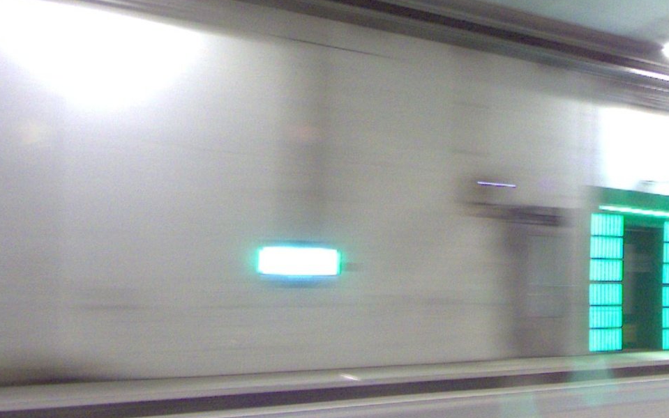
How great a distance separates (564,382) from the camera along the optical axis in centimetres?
840

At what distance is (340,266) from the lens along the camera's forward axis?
29.6ft

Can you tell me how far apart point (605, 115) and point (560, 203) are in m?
1.68

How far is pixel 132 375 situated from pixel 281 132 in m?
3.22

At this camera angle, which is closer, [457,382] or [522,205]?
[457,382]

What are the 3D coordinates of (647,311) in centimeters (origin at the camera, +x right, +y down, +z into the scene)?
(540, 169, 1108)

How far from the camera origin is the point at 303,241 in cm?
884

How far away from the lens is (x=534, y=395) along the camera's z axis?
7.57 metres

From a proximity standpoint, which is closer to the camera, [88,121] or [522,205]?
[88,121]

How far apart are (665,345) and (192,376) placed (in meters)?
7.62

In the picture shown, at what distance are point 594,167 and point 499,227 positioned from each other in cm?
210

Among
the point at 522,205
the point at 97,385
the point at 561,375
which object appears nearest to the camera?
the point at 97,385

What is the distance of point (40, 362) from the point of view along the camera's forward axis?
25.7 ft

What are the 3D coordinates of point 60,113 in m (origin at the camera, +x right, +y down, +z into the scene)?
(-2.83, -0.95, 8.14)

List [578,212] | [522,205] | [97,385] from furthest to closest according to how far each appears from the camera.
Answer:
[578,212]
[522,205]
[97,385]

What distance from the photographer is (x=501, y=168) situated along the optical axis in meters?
9.95

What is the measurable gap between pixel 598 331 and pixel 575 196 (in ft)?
6.92

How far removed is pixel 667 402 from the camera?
276 inches

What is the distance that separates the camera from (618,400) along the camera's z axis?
23.4ft

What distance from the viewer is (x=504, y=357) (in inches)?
378

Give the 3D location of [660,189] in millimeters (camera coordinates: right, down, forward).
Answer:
(5567, -353, 11038)

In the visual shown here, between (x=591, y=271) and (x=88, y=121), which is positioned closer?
(x=88, y=121)

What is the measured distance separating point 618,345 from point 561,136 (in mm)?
3649
